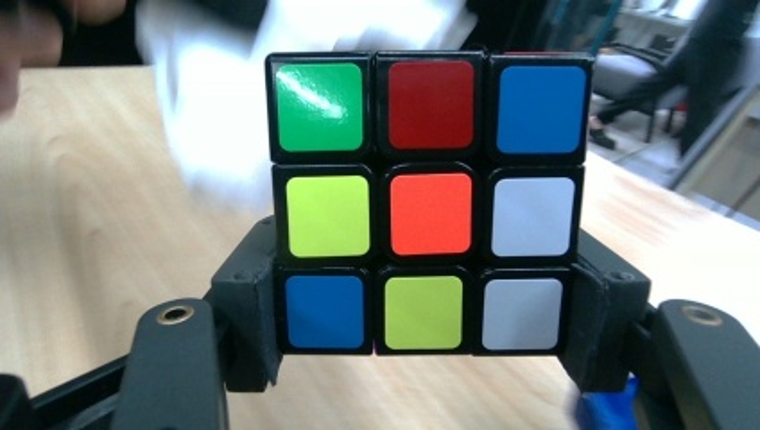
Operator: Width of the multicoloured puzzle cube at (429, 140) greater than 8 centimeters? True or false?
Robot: false
